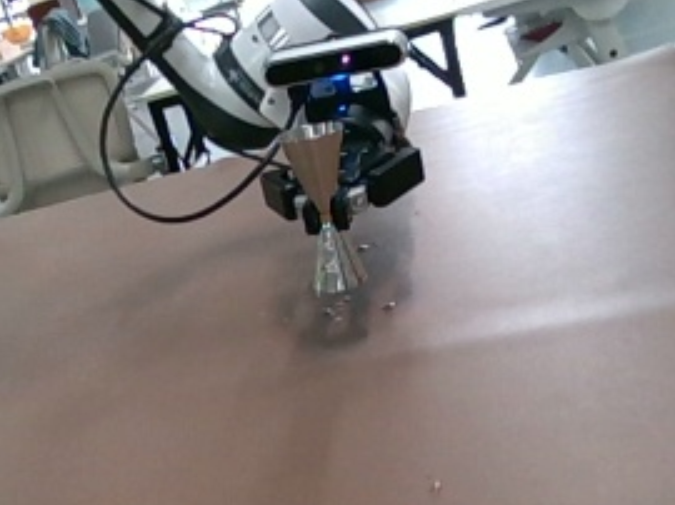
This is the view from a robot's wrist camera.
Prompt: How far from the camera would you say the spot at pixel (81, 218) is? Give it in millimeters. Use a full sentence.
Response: The camera sees the spot at pixel (81, 218) at a depth of 1390 millimeters.

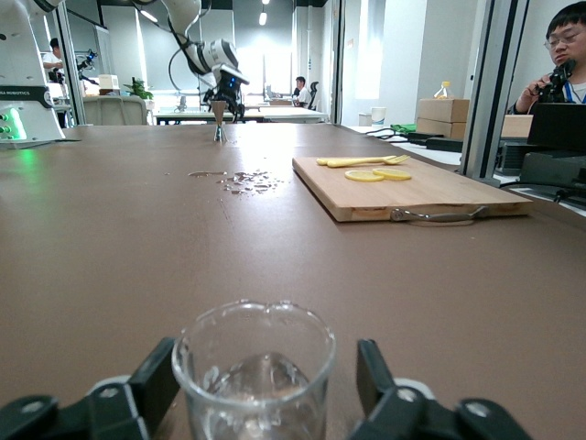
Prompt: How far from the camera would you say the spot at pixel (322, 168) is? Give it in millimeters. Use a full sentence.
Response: The camera sees the spot at pixel (322, 168) at a depth of 588 millimeters.

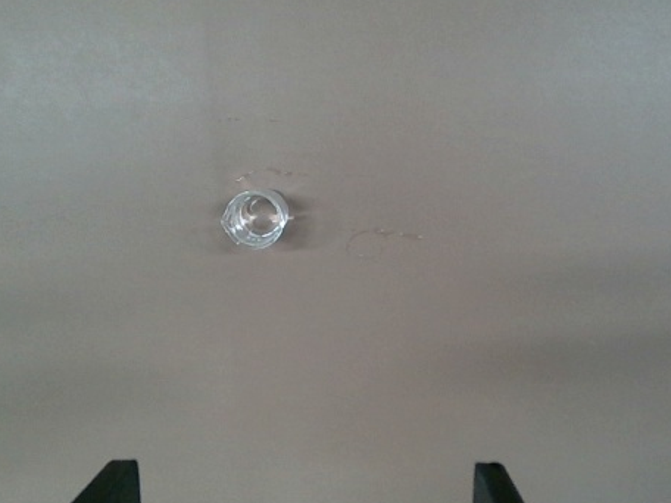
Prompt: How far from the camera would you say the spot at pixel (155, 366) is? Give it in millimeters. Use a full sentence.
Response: The camera sees the spot at pixel (155, 366) at a depth of 560 millimeters.

